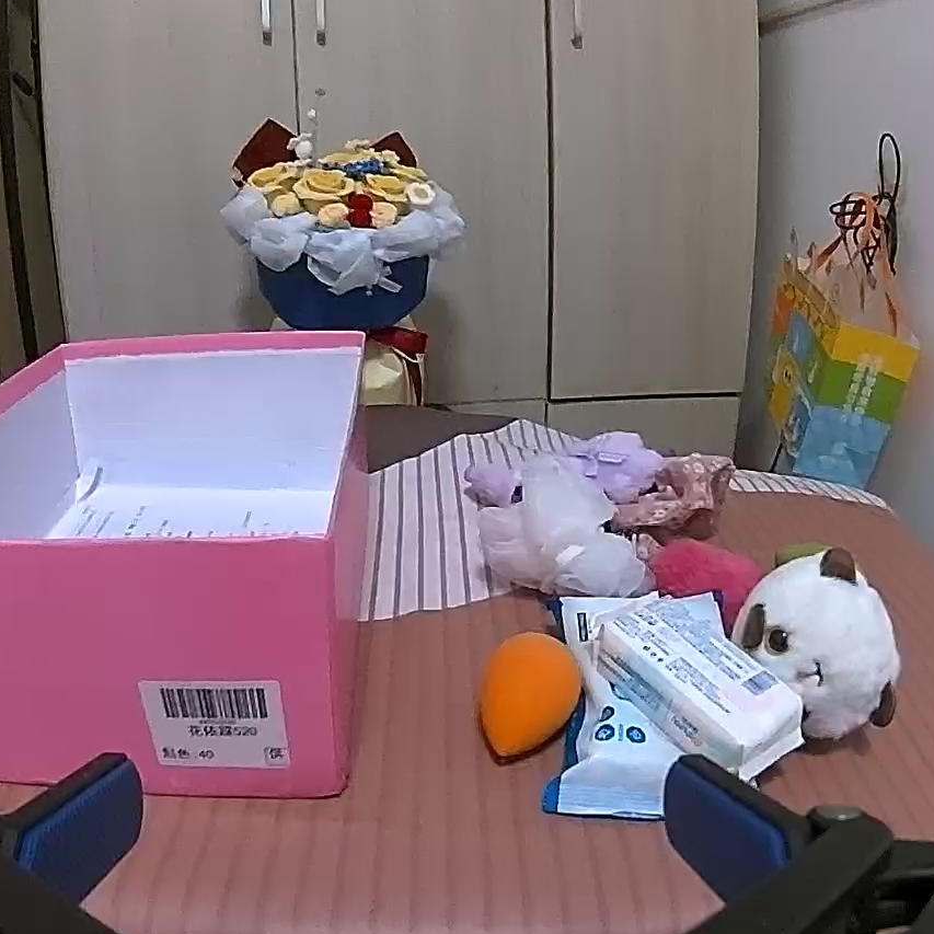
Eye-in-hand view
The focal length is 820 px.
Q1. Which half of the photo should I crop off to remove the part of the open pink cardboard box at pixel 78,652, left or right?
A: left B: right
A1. A

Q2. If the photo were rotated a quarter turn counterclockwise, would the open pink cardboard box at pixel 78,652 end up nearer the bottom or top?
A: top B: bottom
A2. B

